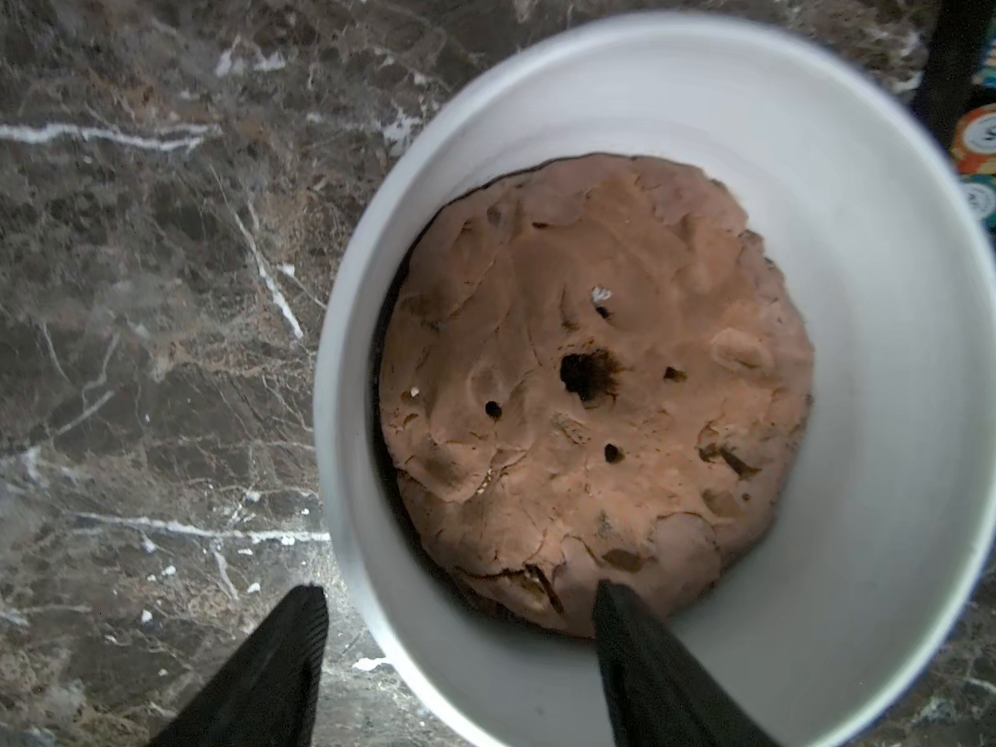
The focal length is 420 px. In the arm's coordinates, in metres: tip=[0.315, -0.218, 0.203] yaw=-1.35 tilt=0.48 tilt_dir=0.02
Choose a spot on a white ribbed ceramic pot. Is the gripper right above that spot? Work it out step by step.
White ribbed ceramic pot: pixel (821, 624)
Spot straight below the gripper: (430, 444)
Offset right in the picture ≈ 0.131 m
Offset up in the picture ≈ -0.036 m
Picture right, in the arm's axes = (cos(yaw), sin(yaw)) = (cos(-1.35), sin(-1.35)) = (0.219, -0.976)
Picture up, in the arm's axes = (-sin(yaw), cos(yaw)) = (0.976, 0.219)
Move = offset right · picture right + offset up · picture up = 0.131 · (0.219, -0.976) + (-0.036) · (0.976, 0.219) = (-0.006, -0.136) m
Target = tip + move = (0.315, -0.218) + (-0.006, -0.136) = (0.309, -0.354) m
Distance to move = √((-0.006)² + (-0.136)²) = 0.136 m
Lined up (within 0.02 m)? 0.136 ≥ 0.02, so no
